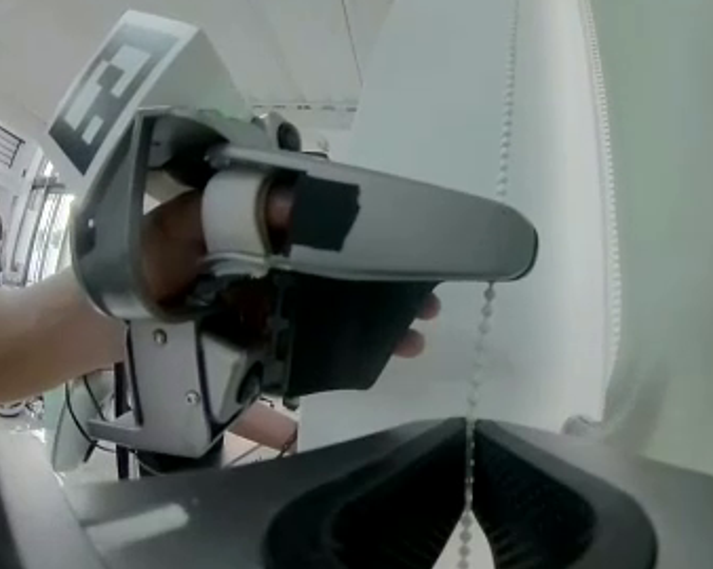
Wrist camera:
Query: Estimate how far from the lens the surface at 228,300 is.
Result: approximately 0.126 meters
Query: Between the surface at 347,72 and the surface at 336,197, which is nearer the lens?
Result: the surface at 336,197
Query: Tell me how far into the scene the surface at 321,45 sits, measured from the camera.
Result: approximately 1.929 meters
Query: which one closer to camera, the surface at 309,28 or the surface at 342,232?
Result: the surface at 342,232
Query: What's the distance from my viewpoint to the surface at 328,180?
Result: approximately 0.088 meters
